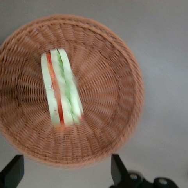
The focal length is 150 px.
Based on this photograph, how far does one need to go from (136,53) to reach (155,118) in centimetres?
15.2

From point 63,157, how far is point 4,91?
17.6cm

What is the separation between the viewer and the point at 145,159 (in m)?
0.365

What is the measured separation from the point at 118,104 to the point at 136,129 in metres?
0.083

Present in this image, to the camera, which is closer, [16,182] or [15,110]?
[16,182]

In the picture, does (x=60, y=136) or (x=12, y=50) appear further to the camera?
(x=60, y=136)

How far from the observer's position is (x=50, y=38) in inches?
11.09

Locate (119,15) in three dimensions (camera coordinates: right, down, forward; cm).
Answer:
(5.2, -15.9, 31.1)

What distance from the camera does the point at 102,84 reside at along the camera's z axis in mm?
318

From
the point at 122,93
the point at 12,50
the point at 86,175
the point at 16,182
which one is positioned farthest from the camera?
the point at 86,175

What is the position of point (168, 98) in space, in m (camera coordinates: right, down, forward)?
(0.165, 0.010, 0.342)

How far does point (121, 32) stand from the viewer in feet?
1.024

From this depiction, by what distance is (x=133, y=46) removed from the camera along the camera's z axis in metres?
0.318

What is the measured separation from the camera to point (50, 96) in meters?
0.222

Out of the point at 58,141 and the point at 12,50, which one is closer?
the point at 12,50

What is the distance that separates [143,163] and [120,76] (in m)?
0.222

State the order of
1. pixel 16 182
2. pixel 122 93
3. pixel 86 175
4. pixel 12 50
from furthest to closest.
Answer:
1. pixel 86 175
2. pixel 122 93
3. pixel 12 50
4. pixel 16 182

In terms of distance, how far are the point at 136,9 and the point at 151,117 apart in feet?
0.760

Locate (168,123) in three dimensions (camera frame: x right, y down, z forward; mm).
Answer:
(171, 67, 353)

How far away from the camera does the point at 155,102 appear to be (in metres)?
0.342

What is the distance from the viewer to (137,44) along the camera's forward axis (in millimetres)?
319

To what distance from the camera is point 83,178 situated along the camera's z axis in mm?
367

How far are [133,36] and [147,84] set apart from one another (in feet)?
0.345
